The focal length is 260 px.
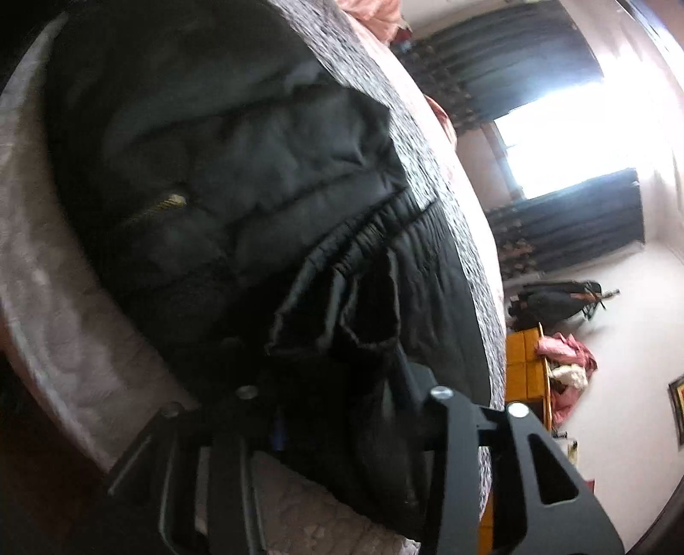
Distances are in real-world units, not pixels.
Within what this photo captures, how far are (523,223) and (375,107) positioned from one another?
3370 millimetres

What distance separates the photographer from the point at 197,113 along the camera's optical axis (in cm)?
9.8

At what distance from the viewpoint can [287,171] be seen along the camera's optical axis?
0.130 metres

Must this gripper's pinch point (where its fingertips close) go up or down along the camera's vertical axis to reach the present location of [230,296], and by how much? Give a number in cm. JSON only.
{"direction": "up", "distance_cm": 2.9}

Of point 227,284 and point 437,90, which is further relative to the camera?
point 437,90

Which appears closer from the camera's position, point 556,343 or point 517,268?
point 556,343

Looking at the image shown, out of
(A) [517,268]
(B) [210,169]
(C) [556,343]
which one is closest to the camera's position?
(B) [210,169]

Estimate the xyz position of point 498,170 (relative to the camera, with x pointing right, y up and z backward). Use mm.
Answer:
(1866, 1315, -2563)

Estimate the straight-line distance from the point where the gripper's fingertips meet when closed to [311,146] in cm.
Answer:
12.1

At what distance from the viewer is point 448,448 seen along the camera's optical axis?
0.054 m

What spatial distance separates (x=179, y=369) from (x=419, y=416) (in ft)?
0.324

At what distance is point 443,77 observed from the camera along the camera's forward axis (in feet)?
7.041

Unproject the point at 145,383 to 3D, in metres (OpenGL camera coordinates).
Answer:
(-0.086, -0.045, -0.083)

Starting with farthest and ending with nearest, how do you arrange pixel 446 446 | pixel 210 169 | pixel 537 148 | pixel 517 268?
pixel 517 268 → pixel 537 148 → pixel 210 169 → pixel 446 446

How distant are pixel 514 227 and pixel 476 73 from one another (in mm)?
1955

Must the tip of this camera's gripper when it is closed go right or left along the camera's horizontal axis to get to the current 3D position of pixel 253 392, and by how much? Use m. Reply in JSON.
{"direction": "left", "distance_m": 0.031}

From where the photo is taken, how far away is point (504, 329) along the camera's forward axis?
0.852 m

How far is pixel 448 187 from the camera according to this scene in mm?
595

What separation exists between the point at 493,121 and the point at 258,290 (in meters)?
3.251

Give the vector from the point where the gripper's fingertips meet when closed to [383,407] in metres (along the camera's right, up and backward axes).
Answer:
(0.012, -0.006, 0.050)

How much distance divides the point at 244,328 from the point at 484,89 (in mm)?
3310

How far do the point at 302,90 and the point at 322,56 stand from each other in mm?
225

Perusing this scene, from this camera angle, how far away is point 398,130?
0.416 meters

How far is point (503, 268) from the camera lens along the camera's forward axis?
3.110m

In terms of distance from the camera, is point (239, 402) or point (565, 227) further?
point (565, 227)

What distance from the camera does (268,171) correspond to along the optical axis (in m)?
0.121

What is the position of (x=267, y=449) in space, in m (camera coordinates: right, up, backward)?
(-0.021, -0.046, -0.059)
